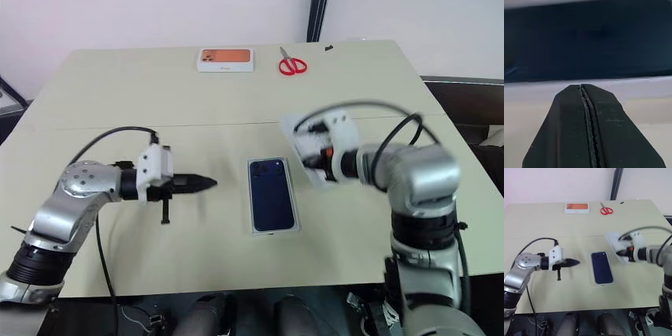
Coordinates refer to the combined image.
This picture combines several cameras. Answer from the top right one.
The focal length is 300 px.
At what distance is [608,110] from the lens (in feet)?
0.252

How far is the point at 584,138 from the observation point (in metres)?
0.068

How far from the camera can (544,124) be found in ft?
0.254

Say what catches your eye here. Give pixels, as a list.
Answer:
- box [658,87]

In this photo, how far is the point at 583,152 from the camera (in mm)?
65

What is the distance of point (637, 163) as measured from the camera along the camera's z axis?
6.5 centimetres

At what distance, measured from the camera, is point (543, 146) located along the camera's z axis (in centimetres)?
7.0

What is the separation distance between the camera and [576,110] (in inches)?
2.97

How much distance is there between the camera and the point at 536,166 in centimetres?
6.4
